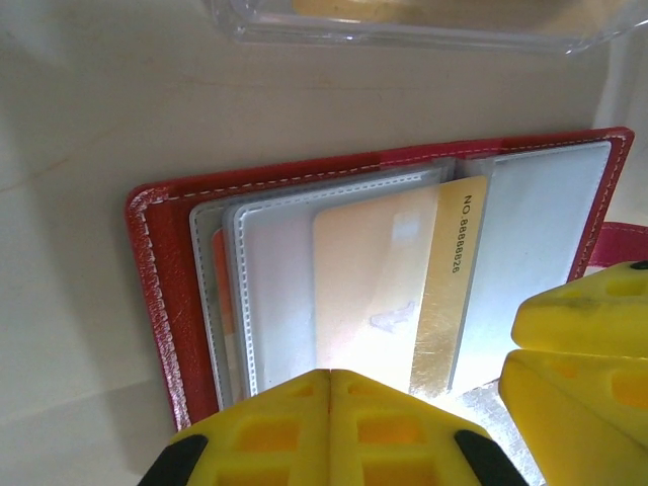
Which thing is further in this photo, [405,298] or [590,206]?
[590,206]

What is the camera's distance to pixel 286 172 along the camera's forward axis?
0.291 ft

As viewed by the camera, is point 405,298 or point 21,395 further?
point 405,298

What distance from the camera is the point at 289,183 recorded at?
0.088 metres

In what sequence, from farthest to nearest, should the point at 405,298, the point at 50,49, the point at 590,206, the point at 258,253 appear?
the point at 590,206 → the point at 405,298 → the point at 258,253 → the point at 50,49

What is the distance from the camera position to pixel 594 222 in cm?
14.5

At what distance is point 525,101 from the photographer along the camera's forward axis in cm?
11.6

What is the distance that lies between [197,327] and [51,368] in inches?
1.26

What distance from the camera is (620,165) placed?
14.0 cm

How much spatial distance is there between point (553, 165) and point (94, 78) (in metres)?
0.122

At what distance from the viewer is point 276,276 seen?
8.9 centimetres

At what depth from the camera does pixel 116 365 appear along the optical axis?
9.3cm

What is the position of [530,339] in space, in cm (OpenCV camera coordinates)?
(6.2, 2.9, 11.9)

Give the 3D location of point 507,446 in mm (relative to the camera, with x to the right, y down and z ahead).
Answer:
(98, 109, 210)

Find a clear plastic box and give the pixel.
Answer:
[404, 20]

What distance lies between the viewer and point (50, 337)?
83mm

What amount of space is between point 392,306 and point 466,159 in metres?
0.045

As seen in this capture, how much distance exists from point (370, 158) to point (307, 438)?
0.064 meters
